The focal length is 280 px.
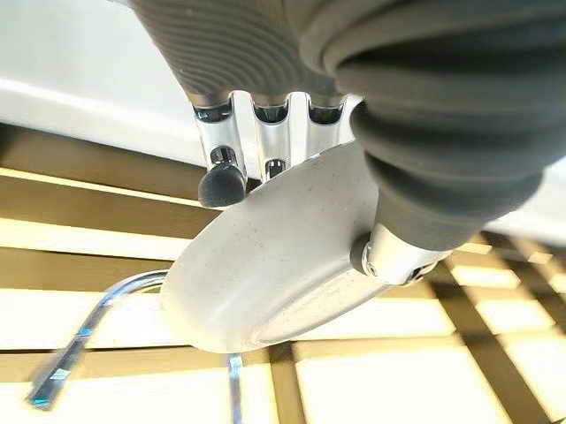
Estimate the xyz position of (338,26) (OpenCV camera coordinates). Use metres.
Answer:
(0.009, -0.038, 0.053)

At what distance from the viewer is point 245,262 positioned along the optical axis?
125mm

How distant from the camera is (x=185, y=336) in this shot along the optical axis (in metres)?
0.150

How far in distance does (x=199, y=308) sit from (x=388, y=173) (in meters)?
0.109

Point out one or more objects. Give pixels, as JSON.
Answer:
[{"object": "plate", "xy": [273, 256]}]

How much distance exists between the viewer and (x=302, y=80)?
0.271 ft

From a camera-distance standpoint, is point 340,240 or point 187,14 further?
point 340,240

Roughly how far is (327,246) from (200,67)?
0.080 meters

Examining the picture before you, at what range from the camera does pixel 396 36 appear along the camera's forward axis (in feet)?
0.155

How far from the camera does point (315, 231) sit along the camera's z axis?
12.0 cm

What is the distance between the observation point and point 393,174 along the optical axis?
0.228 ft

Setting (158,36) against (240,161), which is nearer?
(158,36)

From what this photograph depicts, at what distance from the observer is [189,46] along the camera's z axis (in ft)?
0.245

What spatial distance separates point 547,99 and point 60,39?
0.749 metres

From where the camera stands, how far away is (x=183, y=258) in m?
0.144

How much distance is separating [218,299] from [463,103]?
11.8 cm

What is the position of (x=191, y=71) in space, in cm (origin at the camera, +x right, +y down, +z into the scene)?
(-3.0, -4.7, 8.5)
